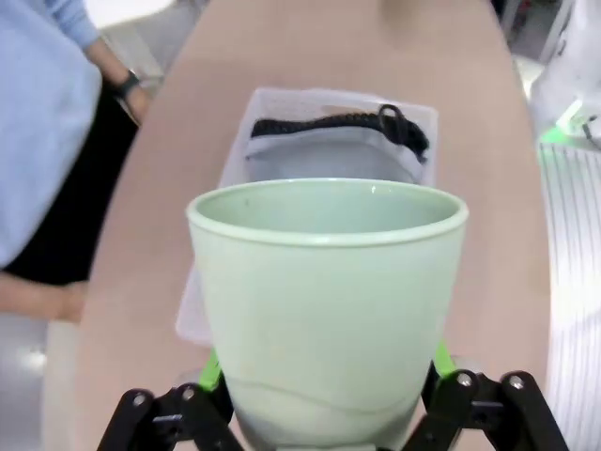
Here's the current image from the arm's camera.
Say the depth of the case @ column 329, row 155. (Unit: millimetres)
From the viewpoint of this photo, the case @ column 329, row 155 is 343 mm away.
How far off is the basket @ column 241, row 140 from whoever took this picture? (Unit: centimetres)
From the viewpoint of this photo, the basket @ column 241, row 140 is 36.6 cm away.
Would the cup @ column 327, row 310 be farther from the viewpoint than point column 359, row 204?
no
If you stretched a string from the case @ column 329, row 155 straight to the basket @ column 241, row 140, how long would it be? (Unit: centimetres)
The case @ column 329, row 155 and the basket @ column 241, row 140 sit about 10.0 cm from each other.
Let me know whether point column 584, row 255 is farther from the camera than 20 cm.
yes
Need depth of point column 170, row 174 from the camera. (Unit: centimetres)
The distance from the camera to point column 170, row 174 is 45.2 cm.
